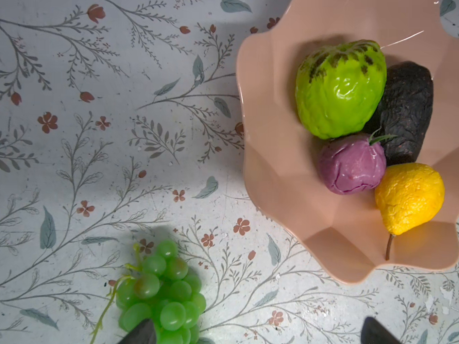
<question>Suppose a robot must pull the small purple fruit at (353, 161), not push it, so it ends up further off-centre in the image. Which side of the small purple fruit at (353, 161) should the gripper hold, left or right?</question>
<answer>right</answer>
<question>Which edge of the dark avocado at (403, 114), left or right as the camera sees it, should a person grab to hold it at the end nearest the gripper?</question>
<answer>left</answer>
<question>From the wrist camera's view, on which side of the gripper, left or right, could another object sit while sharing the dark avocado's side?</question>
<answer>right</answer>
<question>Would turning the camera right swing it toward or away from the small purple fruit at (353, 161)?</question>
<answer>toward</answer>
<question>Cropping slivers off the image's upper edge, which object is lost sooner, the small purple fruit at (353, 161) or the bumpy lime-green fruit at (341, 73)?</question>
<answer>the bumpy lime-green fruit</answer>
